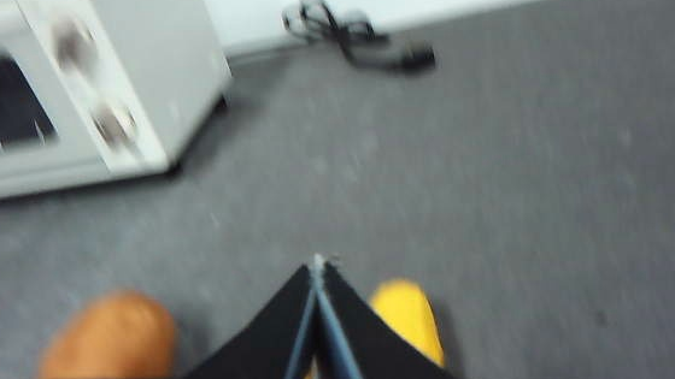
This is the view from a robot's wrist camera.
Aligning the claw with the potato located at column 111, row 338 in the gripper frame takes 0.109 meters to the left and 0.115 meters down.
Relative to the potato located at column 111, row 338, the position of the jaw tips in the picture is higher.
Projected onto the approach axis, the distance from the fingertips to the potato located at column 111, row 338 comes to 0.123 meters.
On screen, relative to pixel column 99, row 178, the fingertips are lower.
